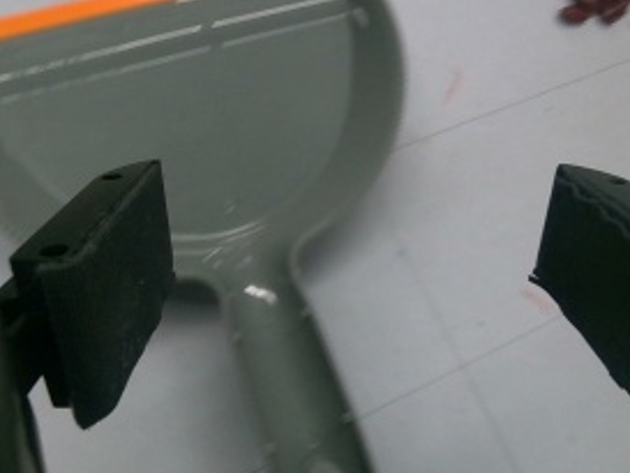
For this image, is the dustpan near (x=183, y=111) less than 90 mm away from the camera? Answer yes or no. No.
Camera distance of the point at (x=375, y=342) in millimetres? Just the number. 188
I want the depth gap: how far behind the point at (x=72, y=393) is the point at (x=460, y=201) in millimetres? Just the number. 132
